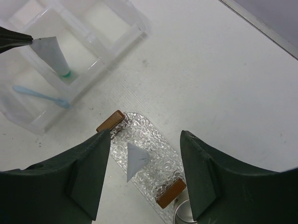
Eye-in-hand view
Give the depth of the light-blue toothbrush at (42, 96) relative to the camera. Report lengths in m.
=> 0.457 m
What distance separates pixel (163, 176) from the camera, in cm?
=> 40.0 cm
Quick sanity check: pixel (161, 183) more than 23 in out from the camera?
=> No
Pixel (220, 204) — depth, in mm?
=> 71 mm
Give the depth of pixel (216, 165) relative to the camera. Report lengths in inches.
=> 3.0 in
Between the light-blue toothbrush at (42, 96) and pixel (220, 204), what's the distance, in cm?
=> 49.1 cm
